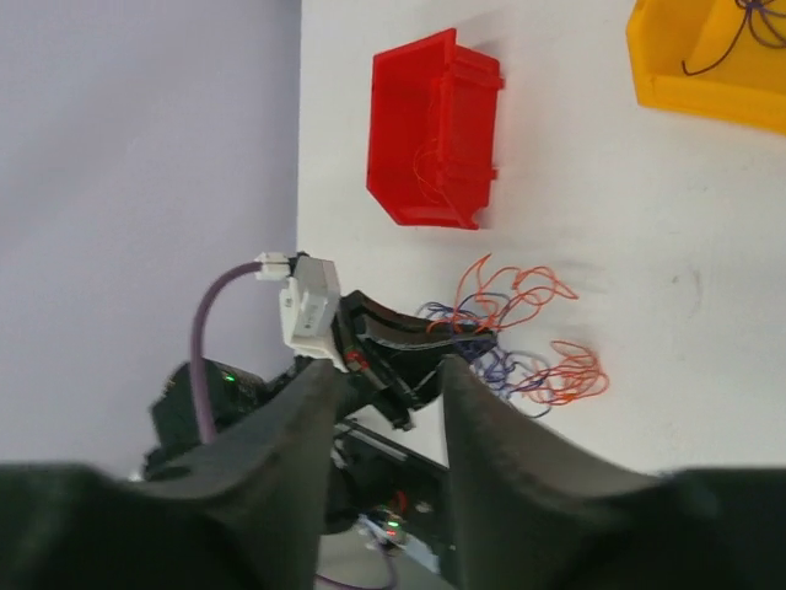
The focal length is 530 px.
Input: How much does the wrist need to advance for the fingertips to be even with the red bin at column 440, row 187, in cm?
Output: 30.9 cm
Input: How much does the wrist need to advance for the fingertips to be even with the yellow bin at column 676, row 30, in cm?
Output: 29.1 cm
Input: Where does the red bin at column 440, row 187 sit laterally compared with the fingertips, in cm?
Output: 5.0 cm to the right
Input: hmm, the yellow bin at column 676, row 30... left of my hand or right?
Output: right
